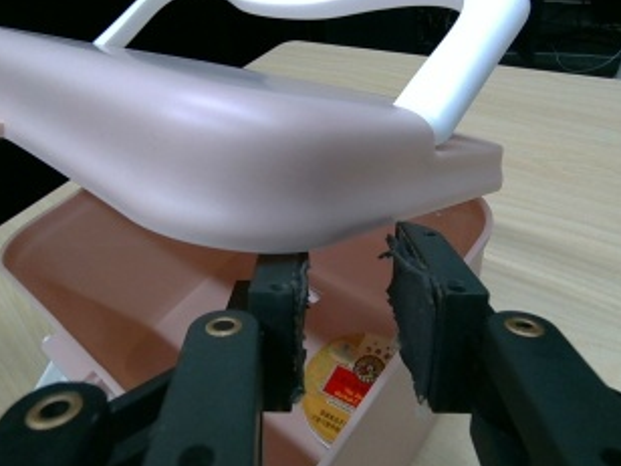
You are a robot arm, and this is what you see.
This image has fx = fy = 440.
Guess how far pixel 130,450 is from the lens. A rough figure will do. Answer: Approximately 61 millimeters
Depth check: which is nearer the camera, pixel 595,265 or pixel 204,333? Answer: Pixel 204,333
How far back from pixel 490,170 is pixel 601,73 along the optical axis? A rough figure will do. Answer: Approximately 1461 millimeters
